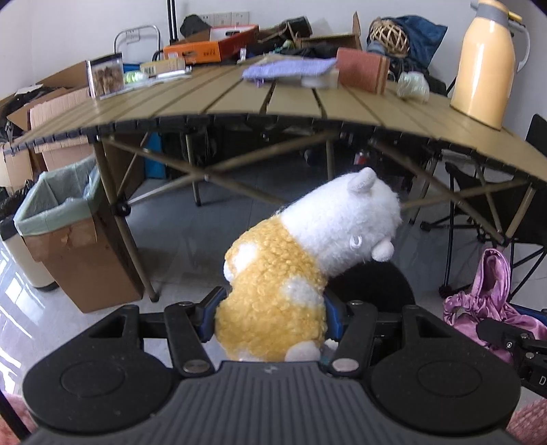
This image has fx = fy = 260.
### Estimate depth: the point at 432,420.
3.4 cm

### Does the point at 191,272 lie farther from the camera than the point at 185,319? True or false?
true

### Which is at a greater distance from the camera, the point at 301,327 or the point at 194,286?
the point at 194,286

